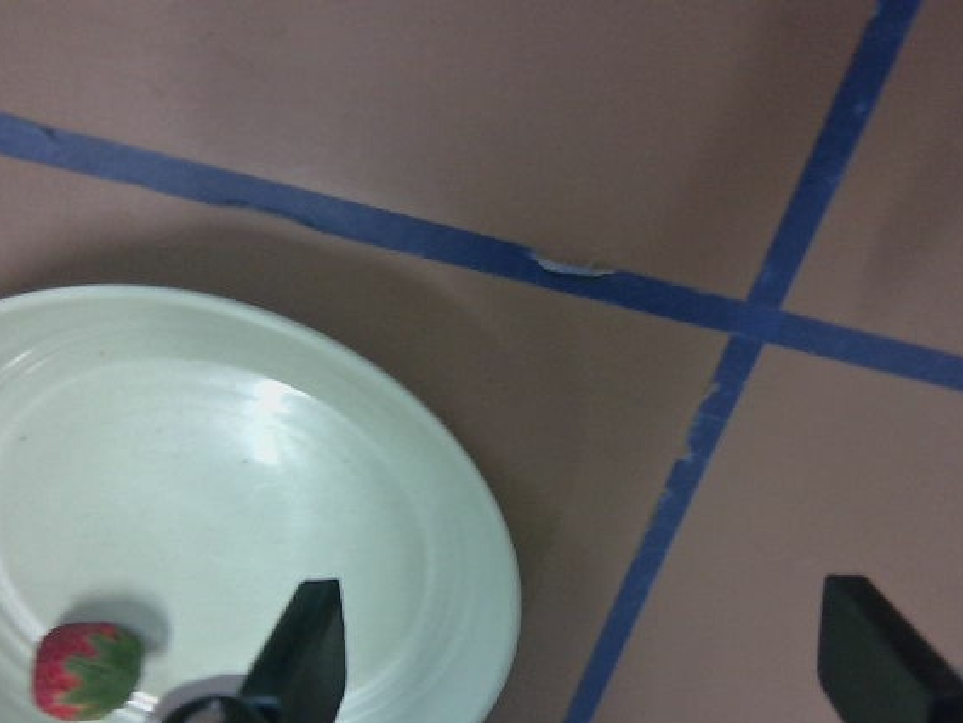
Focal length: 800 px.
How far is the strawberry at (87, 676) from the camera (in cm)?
24.4
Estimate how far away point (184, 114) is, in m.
0.19
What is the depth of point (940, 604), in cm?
25.9
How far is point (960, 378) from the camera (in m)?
0.22
